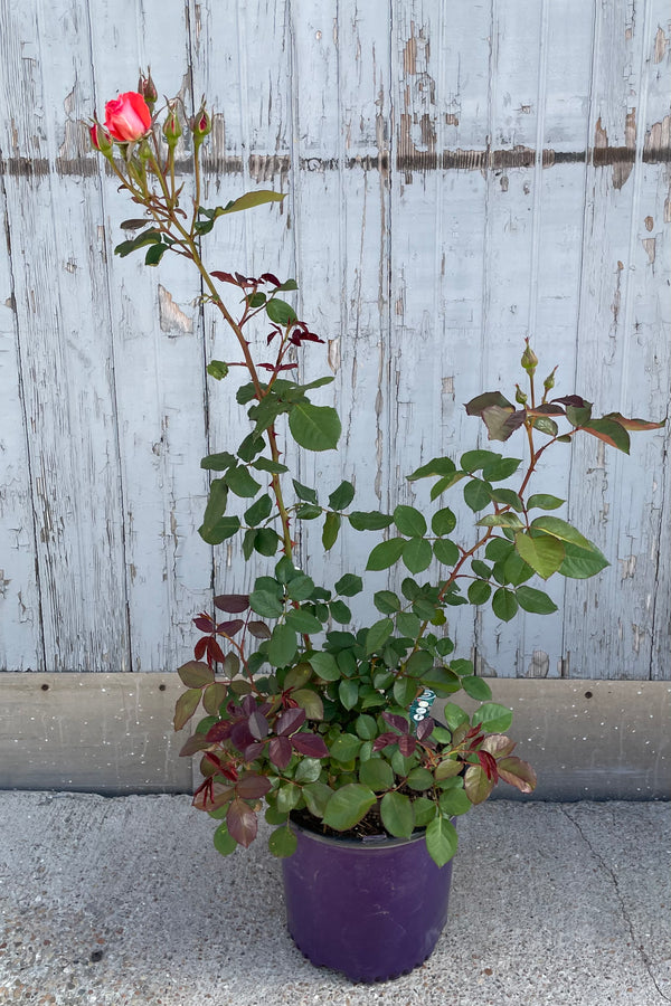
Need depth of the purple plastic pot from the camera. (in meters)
Roughly 2.0 m from the viewpoint.

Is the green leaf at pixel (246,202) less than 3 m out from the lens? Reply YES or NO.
YES

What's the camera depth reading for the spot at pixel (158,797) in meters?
I'd estimate 2.5 m.

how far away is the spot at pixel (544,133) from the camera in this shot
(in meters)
Maybe 2.2 m.

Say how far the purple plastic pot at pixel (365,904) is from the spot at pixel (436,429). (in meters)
Close to 0.8 m.

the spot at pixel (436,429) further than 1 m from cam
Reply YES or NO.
YES

